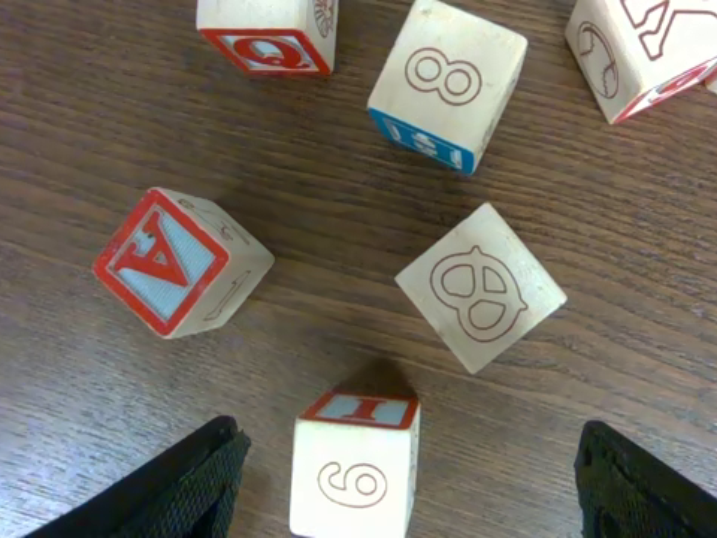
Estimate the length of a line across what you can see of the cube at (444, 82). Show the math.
Actual size ≈ 3.2 cm
Edges: (388, 56), (502, 109)
Apparent size = √((502 − 388)² + (109 − 56)²) = 126 px
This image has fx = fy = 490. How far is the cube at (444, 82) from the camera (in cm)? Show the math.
Depth = focal length × actual size / apparent size = 490 × 3.2 / 126 = 12.4 cm
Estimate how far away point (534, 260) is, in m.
0.117
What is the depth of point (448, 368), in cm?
15.1
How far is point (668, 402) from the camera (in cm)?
14.3
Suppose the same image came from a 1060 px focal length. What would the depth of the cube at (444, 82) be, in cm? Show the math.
Depth = focal length × actual size / apparent size = 1060 × 3.2 / 126 = 26.9 cm
